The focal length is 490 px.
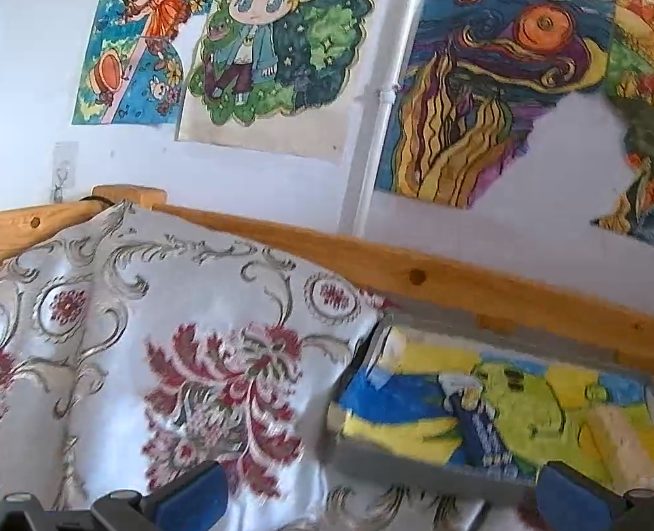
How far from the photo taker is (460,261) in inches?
22.72

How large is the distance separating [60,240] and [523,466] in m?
0.52

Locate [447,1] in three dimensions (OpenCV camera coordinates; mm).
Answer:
(152, -372, 585)

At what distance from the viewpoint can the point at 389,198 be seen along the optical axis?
2.115ft

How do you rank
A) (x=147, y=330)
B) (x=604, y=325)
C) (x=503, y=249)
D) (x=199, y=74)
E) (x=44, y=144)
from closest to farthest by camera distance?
(x=147, y=330), (x=604, y=325), (x=503, y=249), (x=199, y=74), (x=44, y=144)

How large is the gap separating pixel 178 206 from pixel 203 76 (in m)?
0.21

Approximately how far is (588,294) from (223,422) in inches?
19.68

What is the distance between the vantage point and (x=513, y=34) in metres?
0.57

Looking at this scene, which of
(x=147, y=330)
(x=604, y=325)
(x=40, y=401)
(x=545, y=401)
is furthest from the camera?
(x=604, y=325)

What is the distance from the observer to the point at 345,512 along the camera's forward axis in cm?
35.7

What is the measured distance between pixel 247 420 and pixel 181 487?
0.29 metres

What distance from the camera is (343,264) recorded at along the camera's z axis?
60.1 cm

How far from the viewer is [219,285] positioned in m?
0.46

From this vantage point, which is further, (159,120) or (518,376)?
(159,120)

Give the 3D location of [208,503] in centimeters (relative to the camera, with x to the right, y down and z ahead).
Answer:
(-3.3, 6.2, 11.5)

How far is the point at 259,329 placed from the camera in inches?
17.59

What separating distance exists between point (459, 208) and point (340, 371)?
296 millimetres

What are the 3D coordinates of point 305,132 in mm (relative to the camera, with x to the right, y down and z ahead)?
(-33, -187, 663)

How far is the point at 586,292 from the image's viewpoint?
590mm

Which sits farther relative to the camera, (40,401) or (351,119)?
(351,119)

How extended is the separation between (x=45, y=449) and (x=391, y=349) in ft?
1.26

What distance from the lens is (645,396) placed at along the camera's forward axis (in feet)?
1.61

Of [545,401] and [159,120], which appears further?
[159,120]
